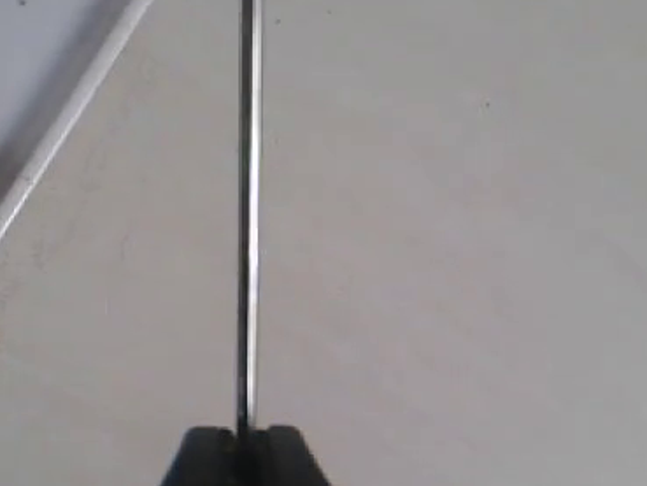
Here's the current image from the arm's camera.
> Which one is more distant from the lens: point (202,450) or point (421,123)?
Point (421,123)
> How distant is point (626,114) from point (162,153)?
Roughly 185 millimetres
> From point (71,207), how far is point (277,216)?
Roughly 79 millimetres
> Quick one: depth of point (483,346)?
Roughly 344 millimetres
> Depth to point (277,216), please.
Roughly 332 millimetres
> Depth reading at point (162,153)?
Roughly 325 millimetres
